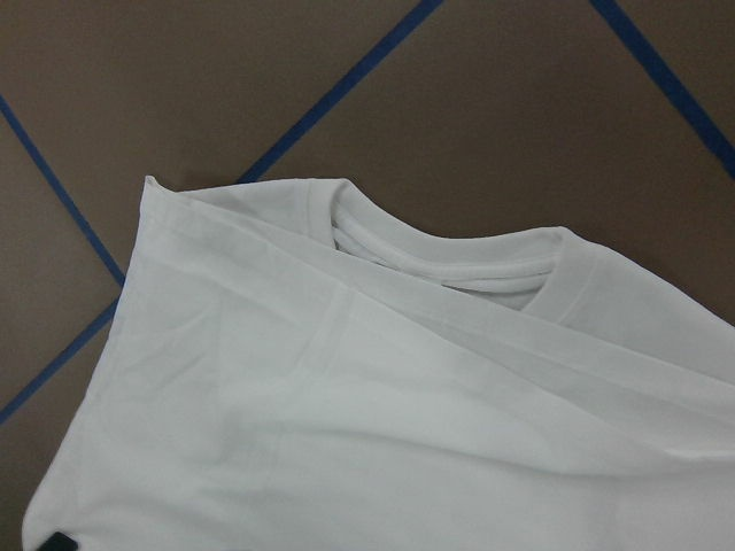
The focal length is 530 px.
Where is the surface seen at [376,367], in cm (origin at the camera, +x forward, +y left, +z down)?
(35.9, -0.5, 6.4)

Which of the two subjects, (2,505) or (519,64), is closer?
(519,64)

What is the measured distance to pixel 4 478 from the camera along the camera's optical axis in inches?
20.50

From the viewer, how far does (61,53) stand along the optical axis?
0.431m

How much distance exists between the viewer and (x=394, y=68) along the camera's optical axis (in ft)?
1.124

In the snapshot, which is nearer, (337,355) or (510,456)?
(510,456)

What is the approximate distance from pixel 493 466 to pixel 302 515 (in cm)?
14.8

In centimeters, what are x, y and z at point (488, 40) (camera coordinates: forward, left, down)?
(32.2, -7.3, -14.2)

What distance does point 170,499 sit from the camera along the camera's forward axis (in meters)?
0.423

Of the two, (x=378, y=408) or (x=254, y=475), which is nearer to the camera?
(x=378, y=408)

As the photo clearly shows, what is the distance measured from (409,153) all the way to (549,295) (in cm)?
12.7

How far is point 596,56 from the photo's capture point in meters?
0.304

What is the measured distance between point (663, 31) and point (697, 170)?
7.9 centimetres

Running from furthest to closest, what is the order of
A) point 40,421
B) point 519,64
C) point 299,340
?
point 40,421 > point 299,340 > point 519,64

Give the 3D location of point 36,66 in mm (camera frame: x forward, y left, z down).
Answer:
(442, 278, -174)

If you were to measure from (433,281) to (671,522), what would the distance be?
195 mm

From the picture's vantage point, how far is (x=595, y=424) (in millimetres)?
312

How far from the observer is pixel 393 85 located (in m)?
0.344

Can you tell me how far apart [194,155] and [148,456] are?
9.72 inches

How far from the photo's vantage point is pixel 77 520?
0.467 meters

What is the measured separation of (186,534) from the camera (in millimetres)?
421

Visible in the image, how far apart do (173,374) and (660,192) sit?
36.6 cm

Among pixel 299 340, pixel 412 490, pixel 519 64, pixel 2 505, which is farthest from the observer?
pixel 2 505
